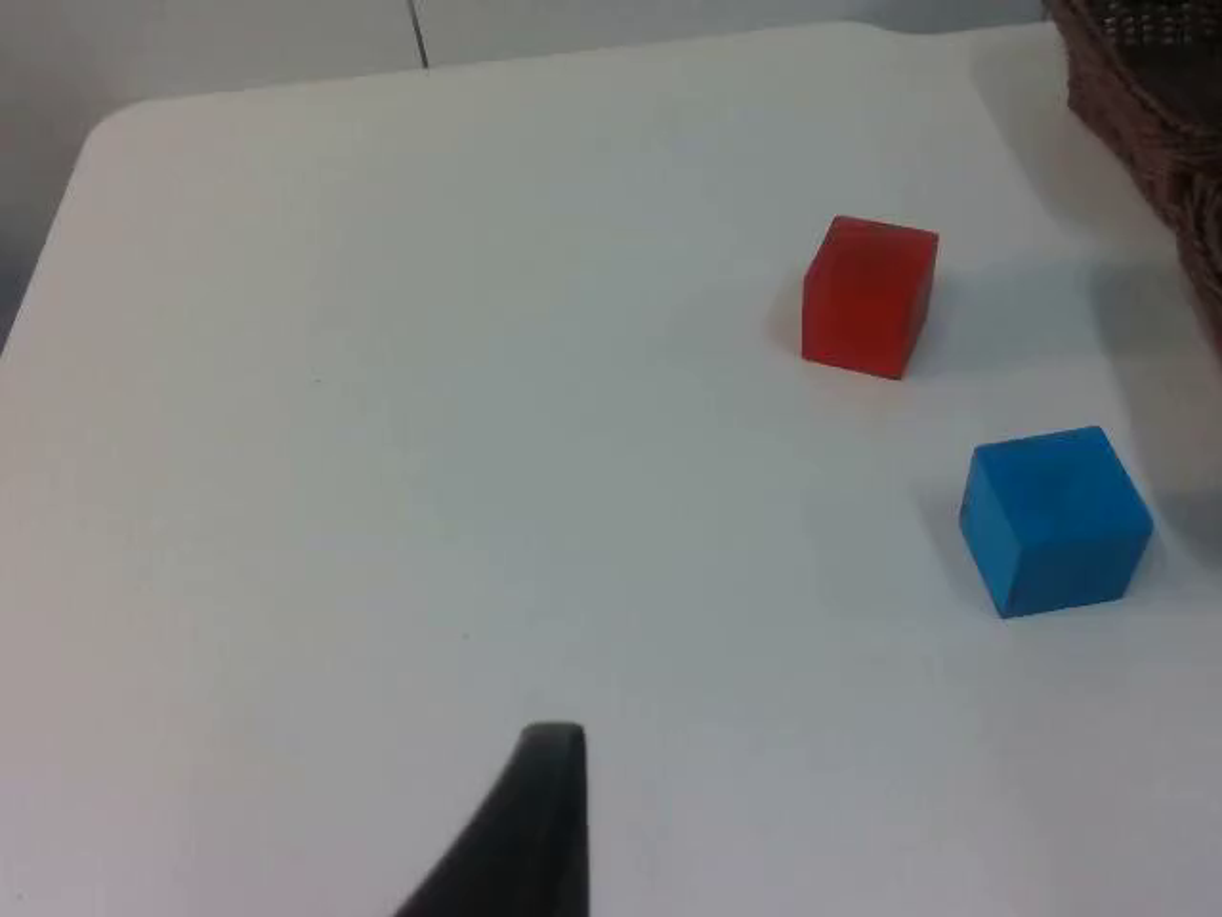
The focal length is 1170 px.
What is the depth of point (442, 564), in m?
0.501
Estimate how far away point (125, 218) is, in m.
0.682
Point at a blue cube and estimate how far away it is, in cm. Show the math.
Pixel: (1054, 516)
Edges: (964, 537), (1145, 505)
Span in pixels = √((1145 - 964)² + (537 - 505)²) = 184 px
True span ≈ 7.2 cm
Distance from the camera = focal length × true span / span in pixels = 1170 × 7.2 / 184 = 45.8 cm
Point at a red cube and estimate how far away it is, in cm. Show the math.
Pixel: (867, 285)
Edges: (852, 369), (879, 222)
Span in pixels = √((879 - 852)² + (369 - 222)²) = 149 px
True span ≈ 6.8 cm
Distance from the camera = focal length × true span / span in pixels = 1170 × 6.8 / 149 = 53.4 cm
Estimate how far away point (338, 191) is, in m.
0.683
